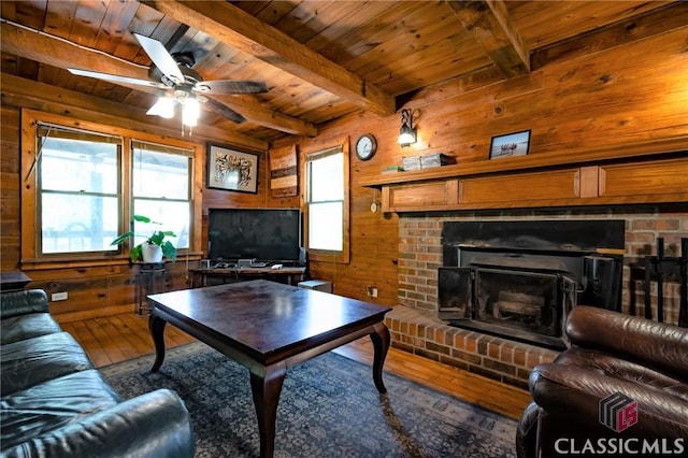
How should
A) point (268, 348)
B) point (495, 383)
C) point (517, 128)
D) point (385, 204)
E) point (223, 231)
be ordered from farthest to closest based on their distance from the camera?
point (223, 231)
point (385, 204)
point (517, 128)
point (495, 383)
point (268, 348)

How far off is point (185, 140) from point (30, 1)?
85.0 inches

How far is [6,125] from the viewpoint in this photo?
3.01 metres

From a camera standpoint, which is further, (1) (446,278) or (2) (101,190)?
(2) (101,190)

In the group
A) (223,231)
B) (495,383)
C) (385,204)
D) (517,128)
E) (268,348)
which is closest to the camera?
(268,348)

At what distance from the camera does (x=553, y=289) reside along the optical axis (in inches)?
86.5

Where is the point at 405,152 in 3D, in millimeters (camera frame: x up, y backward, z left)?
(793, -3285, -637)

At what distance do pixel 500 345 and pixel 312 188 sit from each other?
296cm

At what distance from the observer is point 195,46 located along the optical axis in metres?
2.40

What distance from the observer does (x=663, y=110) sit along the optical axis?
2037mm

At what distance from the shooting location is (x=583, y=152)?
2.01 metres

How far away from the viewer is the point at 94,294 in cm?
346

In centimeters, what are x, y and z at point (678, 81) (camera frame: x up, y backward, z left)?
(92, -199, -209)

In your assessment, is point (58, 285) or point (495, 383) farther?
point (58, 285)

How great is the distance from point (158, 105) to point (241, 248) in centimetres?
204

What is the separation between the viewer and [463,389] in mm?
2039

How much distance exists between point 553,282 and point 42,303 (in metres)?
3.42

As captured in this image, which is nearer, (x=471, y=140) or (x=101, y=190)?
(x=471, y=140)

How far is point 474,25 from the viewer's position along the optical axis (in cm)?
190

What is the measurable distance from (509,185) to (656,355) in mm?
1345

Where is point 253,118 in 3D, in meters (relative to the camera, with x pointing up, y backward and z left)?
(1.24, -3.57, 1.02)

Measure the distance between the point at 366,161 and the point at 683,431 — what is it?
10.4 feet

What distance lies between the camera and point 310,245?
171 inches
